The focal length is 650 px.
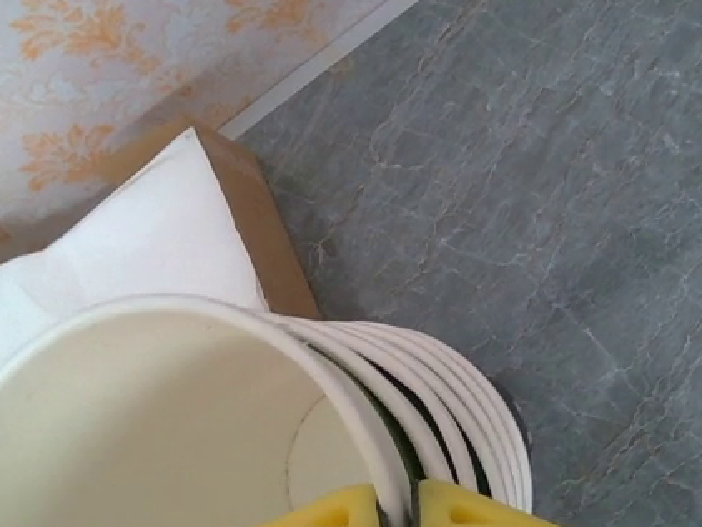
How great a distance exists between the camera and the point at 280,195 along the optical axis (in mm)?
351

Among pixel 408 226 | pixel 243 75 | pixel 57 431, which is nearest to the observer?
pixel 57 431

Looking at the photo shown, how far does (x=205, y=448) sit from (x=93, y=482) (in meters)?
0.024

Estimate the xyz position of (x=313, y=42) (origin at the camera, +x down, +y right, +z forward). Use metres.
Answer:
(-0.125, -0.021, 0.370)

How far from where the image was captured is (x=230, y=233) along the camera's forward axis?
0.298 meters

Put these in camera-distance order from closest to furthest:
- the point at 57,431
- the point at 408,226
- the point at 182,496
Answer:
1. the point at 57,431
2. the point at 182,496
3. the point at 408,226

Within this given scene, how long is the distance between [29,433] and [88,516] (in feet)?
0.081

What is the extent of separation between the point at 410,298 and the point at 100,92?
0.189 m

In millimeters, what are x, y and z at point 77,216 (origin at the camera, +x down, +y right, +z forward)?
(-27, -161, 396)

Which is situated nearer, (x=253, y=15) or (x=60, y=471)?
(x=60, y=471)

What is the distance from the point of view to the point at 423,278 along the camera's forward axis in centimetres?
30.9

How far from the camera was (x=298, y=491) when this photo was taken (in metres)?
0.164

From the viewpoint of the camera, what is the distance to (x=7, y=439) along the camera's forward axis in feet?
0.382

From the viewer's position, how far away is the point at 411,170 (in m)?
0.323

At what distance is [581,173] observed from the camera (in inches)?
11.31

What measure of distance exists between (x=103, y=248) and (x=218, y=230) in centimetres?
7.3

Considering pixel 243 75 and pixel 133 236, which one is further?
pixel 243 75

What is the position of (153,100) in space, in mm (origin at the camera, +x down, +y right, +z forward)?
(-88, -105, 359)

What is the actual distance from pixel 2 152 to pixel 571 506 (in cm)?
32.3

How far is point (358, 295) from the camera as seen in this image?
321 mm

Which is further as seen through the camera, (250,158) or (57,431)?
(250,158)

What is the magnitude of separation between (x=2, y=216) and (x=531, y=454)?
31.6 centimetres

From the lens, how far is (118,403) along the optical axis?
0.424 ft
